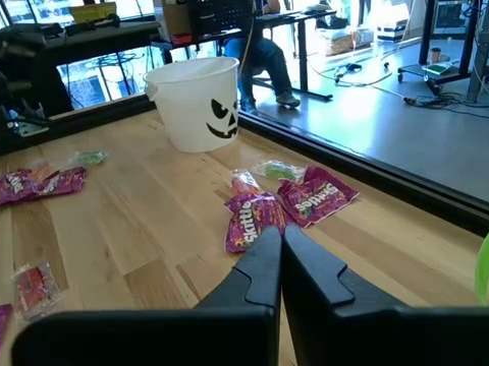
<question>Would moving the gripper ahead by 80 cm carry its fingertips past the white bucket at (195, 102)?</question>
<answer>Yes</answer>
<question>Is the white bucket at (195, 102) to the right of the gripper?</question>
<answer>No</answer>
